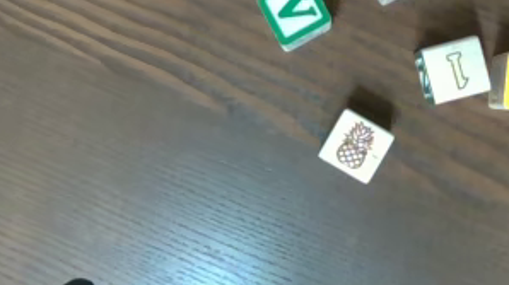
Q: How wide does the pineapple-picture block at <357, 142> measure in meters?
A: 0.030 meters
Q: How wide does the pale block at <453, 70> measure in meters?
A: 0.034 meters
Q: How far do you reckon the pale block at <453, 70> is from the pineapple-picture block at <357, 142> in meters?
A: 0.062 meters
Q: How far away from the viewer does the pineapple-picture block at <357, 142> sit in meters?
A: 0.291 meters
